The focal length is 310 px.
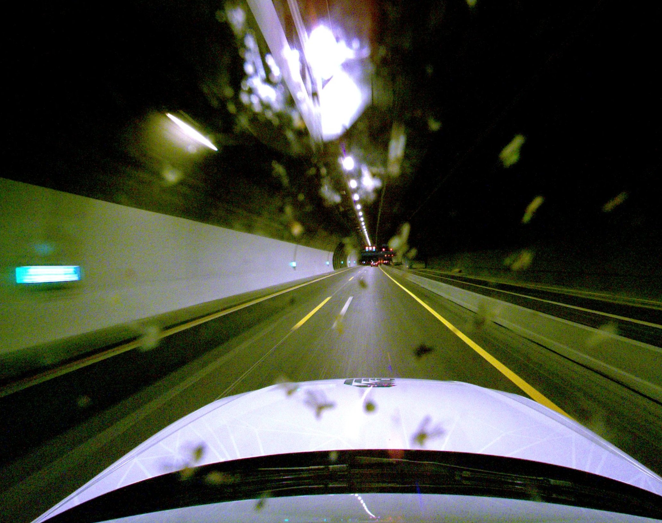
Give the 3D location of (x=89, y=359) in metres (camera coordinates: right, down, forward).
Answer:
(-3.88, 1.57, 5.57)

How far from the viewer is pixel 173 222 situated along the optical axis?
34.9 feet

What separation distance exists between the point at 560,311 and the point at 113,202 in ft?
39.7

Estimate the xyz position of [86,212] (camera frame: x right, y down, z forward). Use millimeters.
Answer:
(-5387, -1087, 7611)

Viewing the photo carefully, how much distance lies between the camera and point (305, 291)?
650 inches

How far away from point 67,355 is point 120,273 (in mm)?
3526

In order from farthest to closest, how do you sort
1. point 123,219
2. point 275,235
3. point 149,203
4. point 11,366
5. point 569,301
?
point 275,235, point 569,301, point 149,203, point 123,219, point 11,366

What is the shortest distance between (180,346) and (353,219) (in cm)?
3719

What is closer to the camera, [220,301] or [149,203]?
[149,203]

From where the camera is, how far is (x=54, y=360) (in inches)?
213

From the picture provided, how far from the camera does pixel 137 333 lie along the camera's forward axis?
7151 mm

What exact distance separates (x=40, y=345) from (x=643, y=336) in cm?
1124

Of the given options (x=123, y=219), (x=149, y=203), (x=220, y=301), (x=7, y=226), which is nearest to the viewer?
(x=7, y=226)

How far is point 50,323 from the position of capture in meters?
6.80

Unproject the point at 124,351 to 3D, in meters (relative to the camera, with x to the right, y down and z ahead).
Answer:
(-3.63, 1.58, 6.01)

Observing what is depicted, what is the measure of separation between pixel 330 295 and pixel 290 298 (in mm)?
1846

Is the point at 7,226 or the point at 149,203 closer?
the point at 7,226

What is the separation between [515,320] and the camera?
6.07 metres

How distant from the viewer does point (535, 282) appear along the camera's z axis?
1702 centimetres

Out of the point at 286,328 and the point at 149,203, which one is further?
the point at 149,203

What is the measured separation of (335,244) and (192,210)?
37986mm

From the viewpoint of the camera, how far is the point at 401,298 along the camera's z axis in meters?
12.3

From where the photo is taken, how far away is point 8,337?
6.07 meters
